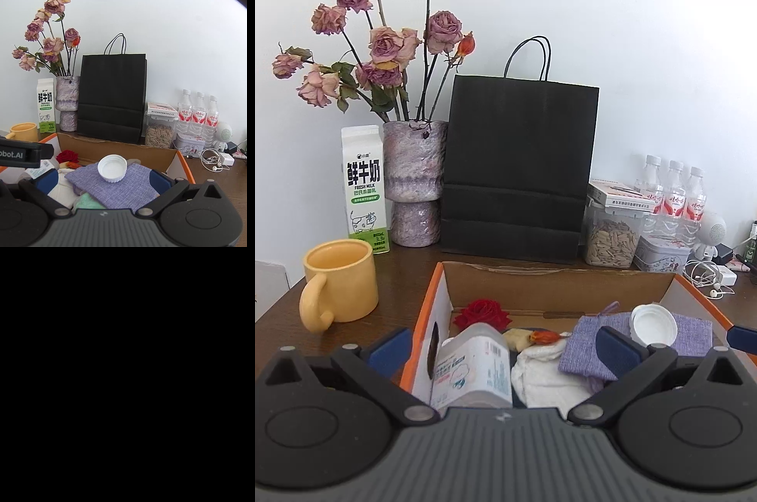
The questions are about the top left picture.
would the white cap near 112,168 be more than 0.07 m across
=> Nope.
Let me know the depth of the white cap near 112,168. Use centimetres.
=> 19.5
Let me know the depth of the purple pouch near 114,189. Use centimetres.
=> 17.9
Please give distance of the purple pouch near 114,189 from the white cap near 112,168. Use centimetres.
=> 3.0
